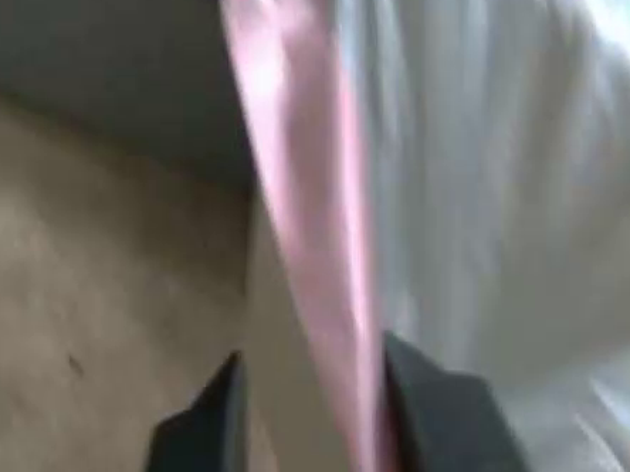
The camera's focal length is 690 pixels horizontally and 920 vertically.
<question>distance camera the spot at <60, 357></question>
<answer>0.615 metres</answer>
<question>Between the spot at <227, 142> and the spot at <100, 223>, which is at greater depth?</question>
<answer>the spot at <227, 142></answer>
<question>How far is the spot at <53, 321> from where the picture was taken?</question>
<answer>0.631 metres</answer>
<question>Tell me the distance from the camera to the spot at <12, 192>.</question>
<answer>0.682 metres</answer>
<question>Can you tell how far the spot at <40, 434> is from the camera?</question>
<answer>0.563 metres</answer>
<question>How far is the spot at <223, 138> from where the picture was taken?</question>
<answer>0.845 metres</answer>
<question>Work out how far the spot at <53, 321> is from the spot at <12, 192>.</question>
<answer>0.122 metres</answer>
